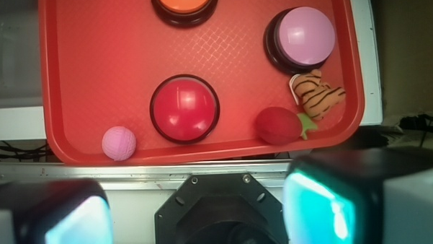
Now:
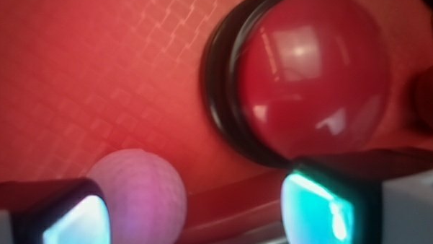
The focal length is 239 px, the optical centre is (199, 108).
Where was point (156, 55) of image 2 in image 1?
[135, 93]
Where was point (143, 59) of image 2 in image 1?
[130, 94]
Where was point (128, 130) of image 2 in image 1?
[121, 119]
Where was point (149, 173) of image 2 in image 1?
[119, 129]
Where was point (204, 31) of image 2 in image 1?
[154, 85]
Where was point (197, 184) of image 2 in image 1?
[143, 144]
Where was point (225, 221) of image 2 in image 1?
[147, 157]
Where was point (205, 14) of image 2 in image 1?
[155, 79]
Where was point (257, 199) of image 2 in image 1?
[163, 152]
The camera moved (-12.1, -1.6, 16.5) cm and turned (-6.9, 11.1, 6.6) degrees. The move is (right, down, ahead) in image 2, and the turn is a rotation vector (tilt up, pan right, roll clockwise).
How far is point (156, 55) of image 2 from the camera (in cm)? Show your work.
Match in image 1: (135, 93)
Lens distortion: small
Corrected for the turn = (135, 93) rotated by (6.9, -11.1, -6.6) degrees = (77, 72)
Parallax in x = 77 - 156 = -79 px
Pixels from centre = 77 - 199 = -122 px
Depth = (focal length * move right - pixels from centre * move ahead) / parallax = (239 * (-12.1) - (-122) * 16.5) / (-79) = (-2891.9 - (-2013)) / (-79) = -878.9 / (-79) = 11.1 cm
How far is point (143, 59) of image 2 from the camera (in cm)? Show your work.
Match in image 1: (130, 94)
Lens distortion: small
Corrected for the turn = (130, 94) rotated by (6.9, -11.1, -6.6) degrees = (72, 74)
Parallax in x = 72 - 143 = -71 px
Pixels from centre = 72 - 199 = -127 px
Depth = (focal length * move right - pixels from centre * move ahead) / parallax = (239 * (-12.1) - (-127) * 16.5) / (-71) = (-2891.9 - (-2095.5)) / (-71) = -796.4 / (-71) = 11.2 cm
